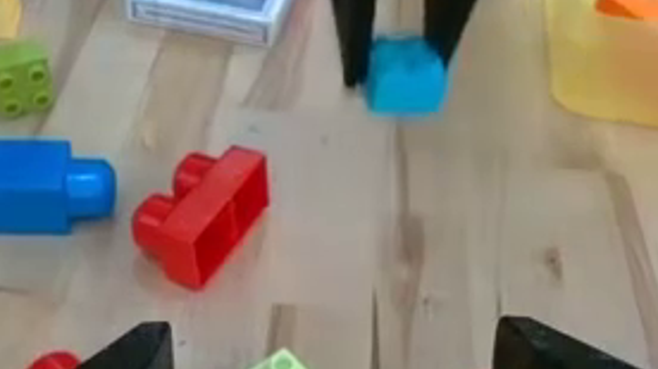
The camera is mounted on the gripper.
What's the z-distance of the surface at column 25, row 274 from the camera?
Roughly 329 mm from the viewpoint.
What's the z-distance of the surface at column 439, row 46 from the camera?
Roughly 343 mm from the viewpoint.
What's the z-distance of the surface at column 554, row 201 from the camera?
Roughly 402 mm from the viewpoint.
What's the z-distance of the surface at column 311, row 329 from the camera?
Roughly 326 mm from the viewpoint.
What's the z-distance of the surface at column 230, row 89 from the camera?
Roughly 439 mm from the viewpoint.
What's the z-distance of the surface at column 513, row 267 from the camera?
Roughly 366 mm from the viewpoint.
